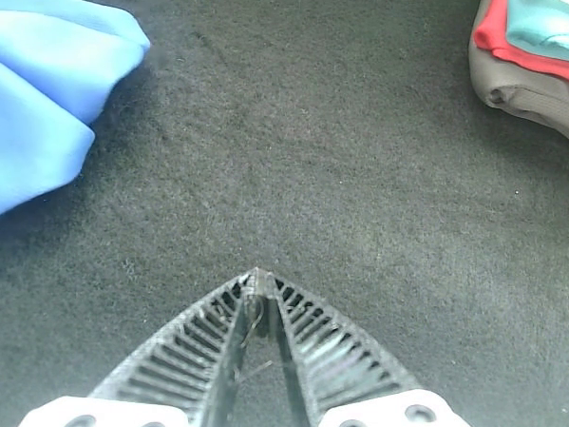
<question>How far does the camera sit from point <165, 403> in m? Roughly is fine. Return JSON.</question>
<answer>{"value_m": 0.08}</answer>
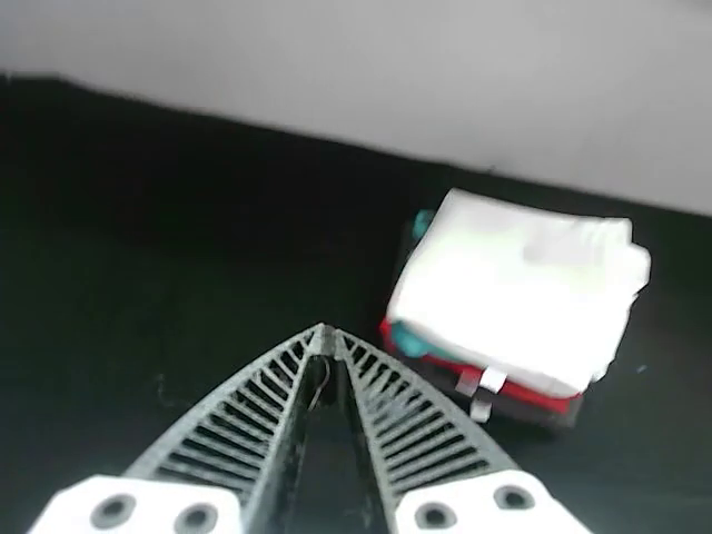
<question>How far does the camera sit from point <631, 435> in m? Roughly is fine. Return JSON.</question>
<answer>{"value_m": 0.40}</answer>
